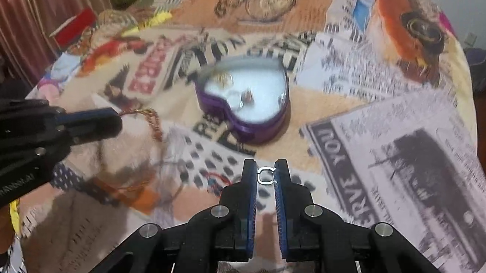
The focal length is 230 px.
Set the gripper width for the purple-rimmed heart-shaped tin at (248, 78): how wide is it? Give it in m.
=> Best guess: 0.094 m.
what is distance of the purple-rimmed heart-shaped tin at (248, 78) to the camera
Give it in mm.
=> Roughly 248 mm.
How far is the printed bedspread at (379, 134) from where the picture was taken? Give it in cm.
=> 21.8 cm from the camera.
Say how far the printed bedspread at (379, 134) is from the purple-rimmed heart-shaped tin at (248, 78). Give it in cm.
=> ~15.5 cm
